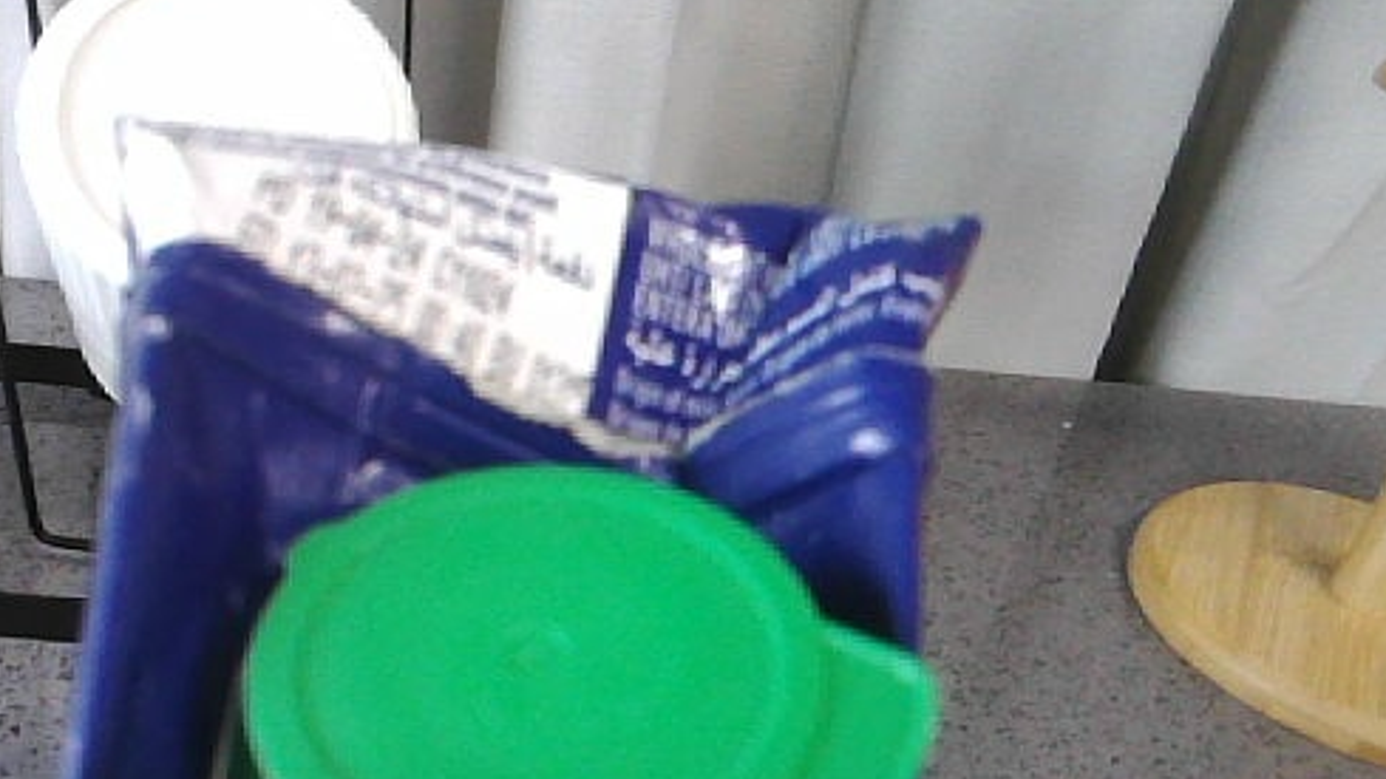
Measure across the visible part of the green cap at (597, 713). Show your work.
True span ≈ 3.5 cm
Edge pixels: (245, 713), (933, 713)
Span in the image = 933 − 245 = 688 px
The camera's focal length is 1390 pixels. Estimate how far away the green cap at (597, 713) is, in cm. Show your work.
Distance = focal length × true span / span in the image = 1390 × 3.5 / 688 = 7.1 cm
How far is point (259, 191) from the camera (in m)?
0.083
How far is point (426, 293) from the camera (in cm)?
8.5
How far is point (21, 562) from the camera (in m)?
0.384
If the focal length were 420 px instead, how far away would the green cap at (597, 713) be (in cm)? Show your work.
Distance = focal length × true span / span in the image = 420 × 3.5 / 688 = 2.1 cm
